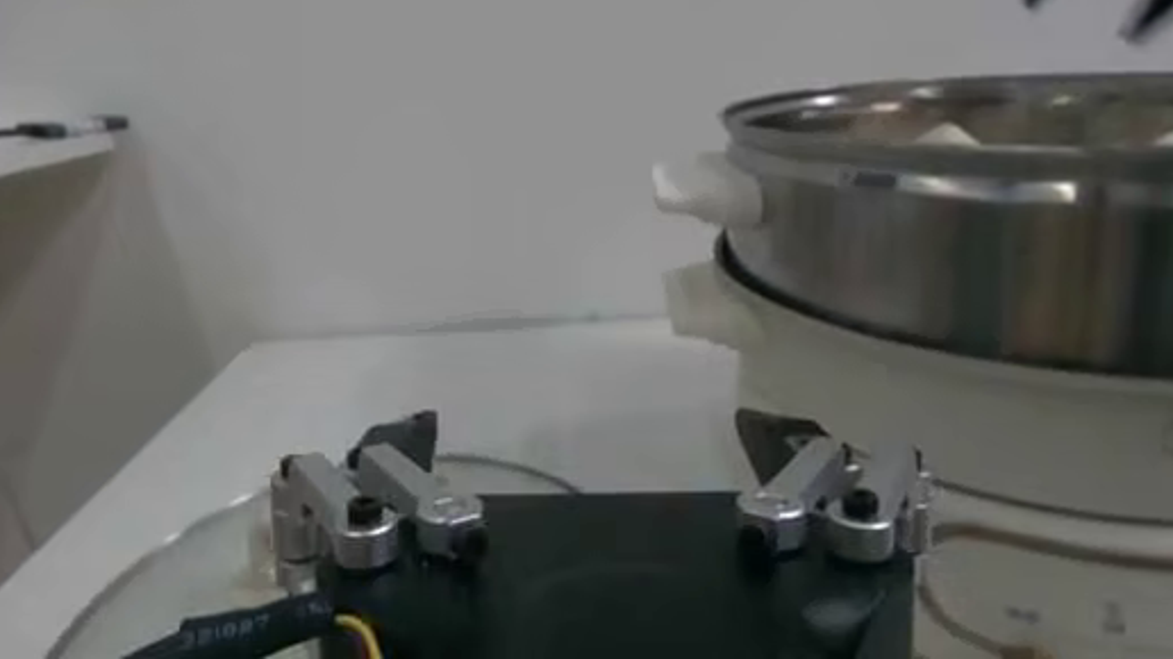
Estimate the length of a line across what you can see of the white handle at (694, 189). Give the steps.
Physical size: about 4.7 cm
Endpoints: (655, 189), (760, 189)
Size in the image = 760 - 655 = 105 px
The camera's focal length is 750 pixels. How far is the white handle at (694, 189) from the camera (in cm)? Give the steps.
Distance from the camera = focal length * physical size / size in the image = 750 * 4.7 / 105 = 33.6 cm
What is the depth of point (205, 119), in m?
0.671
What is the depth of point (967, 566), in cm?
28.1
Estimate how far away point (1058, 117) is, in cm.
44.2
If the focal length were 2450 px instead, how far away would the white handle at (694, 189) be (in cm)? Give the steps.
Distance from the camera = focal length * physical size / size in the image = 2450 * 4.7 / 105 = 109.7 cm
